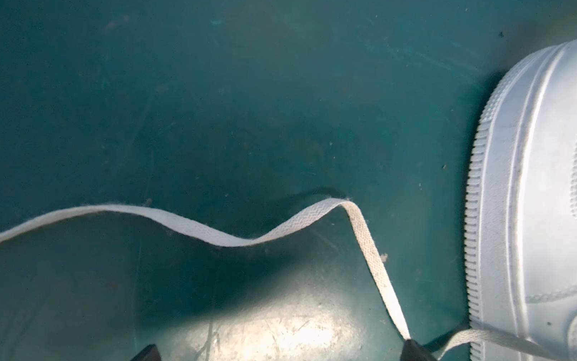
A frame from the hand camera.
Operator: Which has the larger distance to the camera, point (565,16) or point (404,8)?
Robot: Point (565,16).
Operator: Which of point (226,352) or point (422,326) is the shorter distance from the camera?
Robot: Point (226,352).
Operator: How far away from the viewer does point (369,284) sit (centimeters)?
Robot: Approx. 14 centimetres.
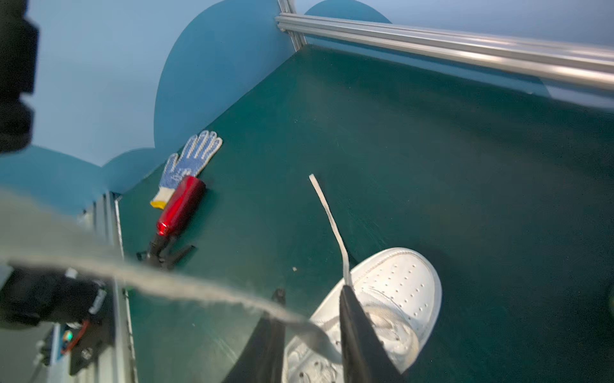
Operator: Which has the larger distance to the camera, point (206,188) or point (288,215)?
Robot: Point (206,188).
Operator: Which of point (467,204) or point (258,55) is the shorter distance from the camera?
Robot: Point (467,204).
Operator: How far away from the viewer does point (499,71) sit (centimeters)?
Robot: Approx. 38 centimetres.
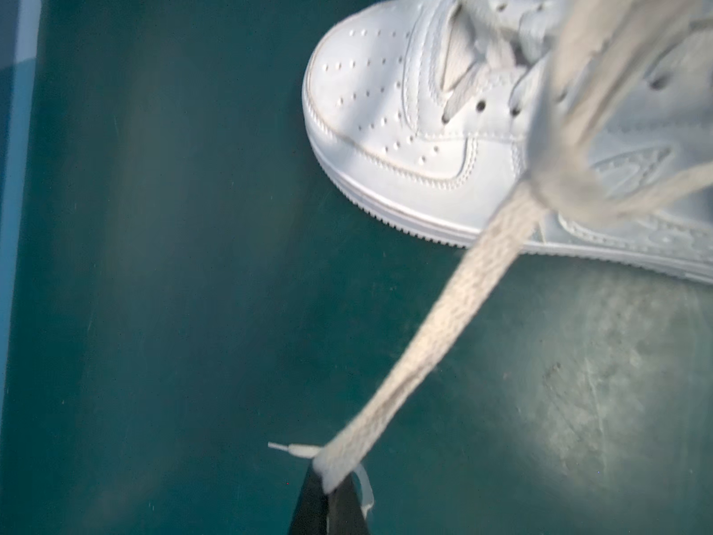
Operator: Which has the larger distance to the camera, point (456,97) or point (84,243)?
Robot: Point (84,243).
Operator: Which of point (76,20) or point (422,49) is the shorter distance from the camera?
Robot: Point (422,49).
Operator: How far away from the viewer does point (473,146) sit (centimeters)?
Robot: Approx. 14 centimetres.
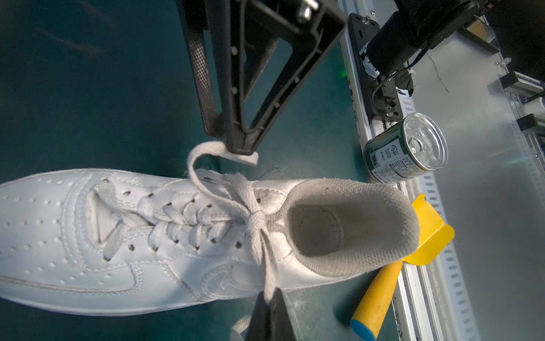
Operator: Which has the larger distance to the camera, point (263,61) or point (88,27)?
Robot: Point (88,27).
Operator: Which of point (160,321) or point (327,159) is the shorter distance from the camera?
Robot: Point (160,321).
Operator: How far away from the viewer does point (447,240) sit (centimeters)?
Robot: Approx. 26 centimetres.
